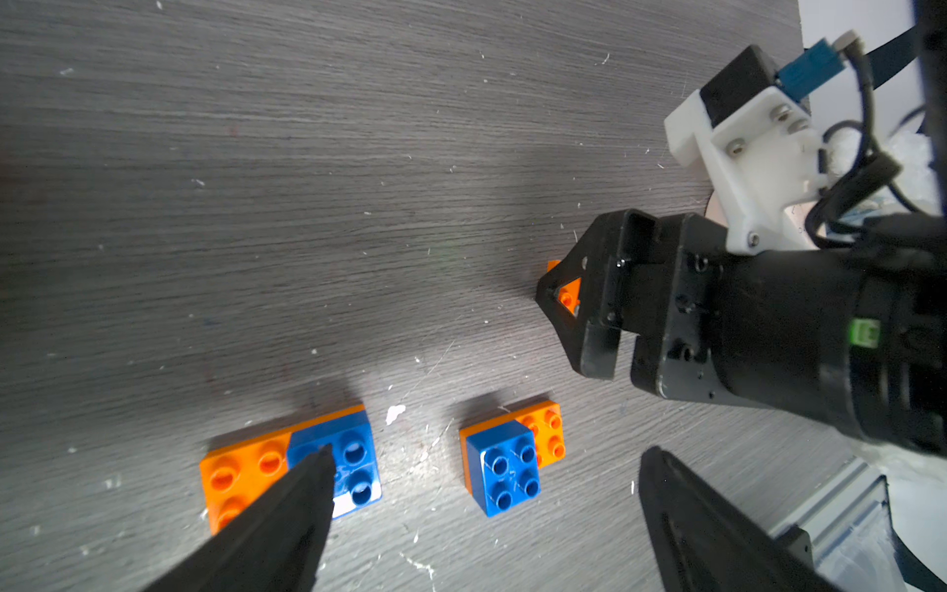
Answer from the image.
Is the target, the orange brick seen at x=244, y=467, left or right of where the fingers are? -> left
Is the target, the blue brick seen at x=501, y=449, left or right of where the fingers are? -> right
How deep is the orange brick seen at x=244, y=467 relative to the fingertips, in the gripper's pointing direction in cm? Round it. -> 3
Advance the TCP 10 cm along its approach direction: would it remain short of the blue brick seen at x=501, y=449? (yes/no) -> no
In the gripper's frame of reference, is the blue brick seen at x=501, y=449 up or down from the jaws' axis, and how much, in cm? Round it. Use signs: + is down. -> 5
